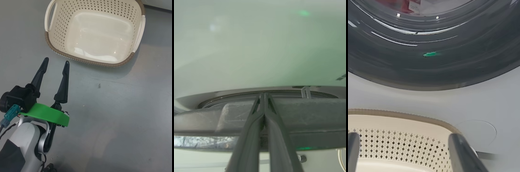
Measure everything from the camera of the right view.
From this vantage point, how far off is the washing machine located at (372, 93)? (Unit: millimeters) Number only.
440
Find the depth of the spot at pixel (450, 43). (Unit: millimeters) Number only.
347
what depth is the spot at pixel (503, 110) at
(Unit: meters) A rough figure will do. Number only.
0.47
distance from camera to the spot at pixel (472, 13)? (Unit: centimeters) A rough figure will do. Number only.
36
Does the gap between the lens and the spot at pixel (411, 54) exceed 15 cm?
Yes.
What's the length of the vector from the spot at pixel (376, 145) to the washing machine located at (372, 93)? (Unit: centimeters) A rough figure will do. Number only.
12
